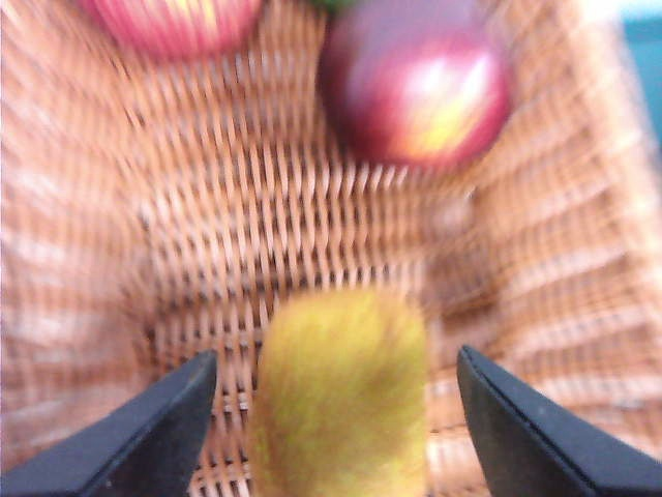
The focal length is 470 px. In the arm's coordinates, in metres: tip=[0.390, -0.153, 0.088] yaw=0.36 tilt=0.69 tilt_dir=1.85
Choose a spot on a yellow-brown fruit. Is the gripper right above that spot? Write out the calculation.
Yellow-brown fruit: at (341, 393)
Going straight down, the gripper lands at: (341, 363)
Gap right in the image ≈ -0.001 m
Gap up in the image ≈ -0.007 m
Image right, in the arm's axes = (cos(yaw), sin(yaw)) = (cos(0.36), sin(0.36)) = (0.936, 0.352)
Image up, in the arm's axes = (-sin(yaw), cos(yaw)) = (-0.352, 0.936)
Move = gap right · image right + gap up · image up = -0.001 · (0.936, 0.352) + (-0.007) · (-0.352, 0.936) = (0.002, -0.007) m
Goal = tip + move = (0.390, -0.153) + (0.002, -0.007) = (0.392, -0.160) m
Distance to move = √(0.002² + (-0.007)²) = 0.007 m
Lined up (within 0.02 m)? 0.007 < 0.02, so yes
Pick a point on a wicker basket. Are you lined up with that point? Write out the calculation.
Wicker basket: at (208, 229)
Going straight down, the gripper lands at: (341, 363)
Gap right in the image ≈ -0.049 m
Gap up in the image ≈ 0.056 m
Image right, in the arm's axes = (cos(yaw), sin(yaw)) = (cos(0.36), sin(0.36)) = (0.936, 0.352)
Image up, in the arm's axes = (-sin(yaw), cos(yaw)) = (-0.352, 0.936)
Move = gap right · image right + gap up · image up = -0.049 · (0.936, 0.352) + 0.056 · (-0.352, 0.936) = (-0.066, 0.035) m
Goal = tip + move = (0.390, -0.153) + (-0.066, 0.035) = (0.324, -0.118) m
Distance to move = √((-0.066)² + 0.035²) = 0.075 m
Lined up (within 0.02 m)? 0.075 ≥ 0.02, so no
